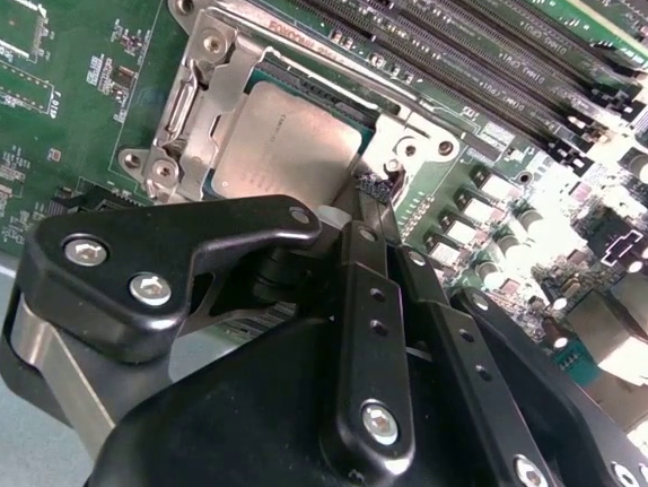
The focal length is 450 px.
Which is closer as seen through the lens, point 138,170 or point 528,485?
point 528,485

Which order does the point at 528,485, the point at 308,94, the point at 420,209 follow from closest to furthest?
the point at 528,485
the point at 308,94
the point at 420,209

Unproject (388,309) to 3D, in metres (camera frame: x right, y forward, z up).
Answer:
(0.013, 0.091, -0.013)

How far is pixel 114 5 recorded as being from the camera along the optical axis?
0.433ft

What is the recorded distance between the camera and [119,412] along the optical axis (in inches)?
2.46

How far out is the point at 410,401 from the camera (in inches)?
2.79

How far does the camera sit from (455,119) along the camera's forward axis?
0.481ft

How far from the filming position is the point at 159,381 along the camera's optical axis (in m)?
0.069

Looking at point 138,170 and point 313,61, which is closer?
point 313,61

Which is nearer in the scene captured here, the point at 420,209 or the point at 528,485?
the point at 528,485

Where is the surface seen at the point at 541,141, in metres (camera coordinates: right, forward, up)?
(0.073, 0.146, 0.034)

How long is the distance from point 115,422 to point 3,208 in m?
0.148

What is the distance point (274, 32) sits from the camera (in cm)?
13.2

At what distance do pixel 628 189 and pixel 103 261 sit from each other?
0.172 m

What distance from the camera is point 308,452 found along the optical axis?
6.4 centimetres

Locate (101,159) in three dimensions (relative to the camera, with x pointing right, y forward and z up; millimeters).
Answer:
(-79, 158, 30)

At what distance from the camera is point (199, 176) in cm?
15.4

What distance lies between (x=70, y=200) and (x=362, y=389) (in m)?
0.135

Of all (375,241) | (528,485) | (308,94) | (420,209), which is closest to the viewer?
(528,485)

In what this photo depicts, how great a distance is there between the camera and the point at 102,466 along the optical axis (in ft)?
0.174

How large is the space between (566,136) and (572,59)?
2.4cm

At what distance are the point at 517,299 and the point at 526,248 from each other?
0.031 metres

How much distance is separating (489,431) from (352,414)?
0.077 feet
